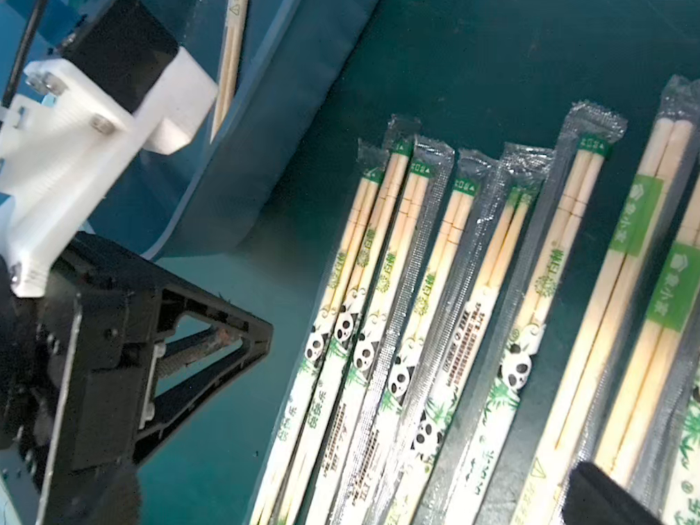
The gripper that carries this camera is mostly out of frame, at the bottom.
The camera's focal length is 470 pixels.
<question>left or right for the solid green label @ [644, 191]</question>
<answer>Right</answer>
<question>What is the up/down distance the TCP must travel in the tool frame to align with the solid green label @ [644, 191]? (in cm)</question>
<answer>Up by 2.6 centimeters</answer>
<question>Give the along-axis distance from the fingertip plane to the solid green label @ [644, 191]. (in cm)</question>
<answer>Roughly 10.0 centimeters</answer>
